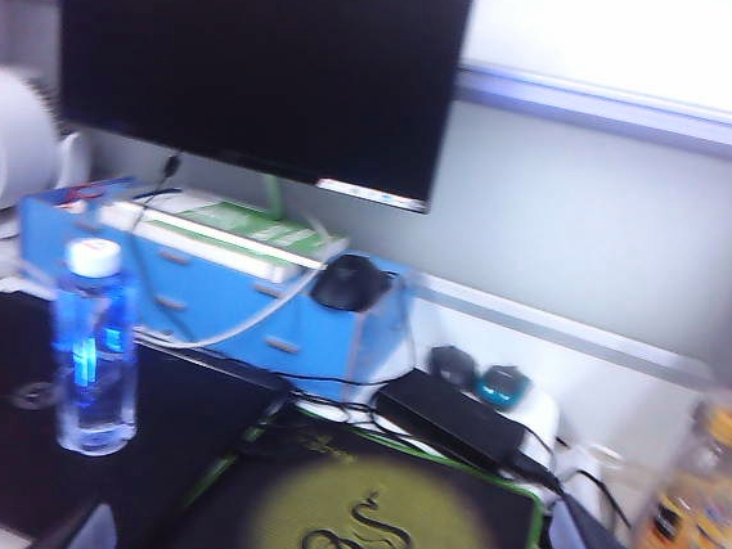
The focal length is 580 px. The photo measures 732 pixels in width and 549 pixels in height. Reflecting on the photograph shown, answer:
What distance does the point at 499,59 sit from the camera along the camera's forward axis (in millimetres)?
689

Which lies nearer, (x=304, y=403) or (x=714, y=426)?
(x=714, y=426)

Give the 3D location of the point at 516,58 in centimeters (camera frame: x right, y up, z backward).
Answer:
(17.7, 25.4, -68.2)

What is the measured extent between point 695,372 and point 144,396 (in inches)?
24.41

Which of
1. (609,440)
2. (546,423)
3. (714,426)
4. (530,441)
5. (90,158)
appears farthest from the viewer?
(90,158)

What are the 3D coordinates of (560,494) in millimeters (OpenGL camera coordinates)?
(192, -218, -578)

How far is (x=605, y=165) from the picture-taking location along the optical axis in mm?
679

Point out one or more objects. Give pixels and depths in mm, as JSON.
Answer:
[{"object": "bottle", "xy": [94, 349], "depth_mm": 468}, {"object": "laptop", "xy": [188, 412], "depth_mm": 567}, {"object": "power adapter", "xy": [450, 417], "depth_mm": 621}]

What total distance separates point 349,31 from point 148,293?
15.34 inches

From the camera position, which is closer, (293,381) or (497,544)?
(497,544)

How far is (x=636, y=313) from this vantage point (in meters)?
0.716

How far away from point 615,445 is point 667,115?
415mm

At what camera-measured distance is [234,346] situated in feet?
2.277

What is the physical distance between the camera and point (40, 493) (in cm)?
45.6

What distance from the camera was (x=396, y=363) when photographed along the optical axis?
2.525 feet

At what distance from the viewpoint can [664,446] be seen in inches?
28.62

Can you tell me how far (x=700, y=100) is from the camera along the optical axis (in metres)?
0.621

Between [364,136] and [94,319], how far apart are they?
0.359 metres
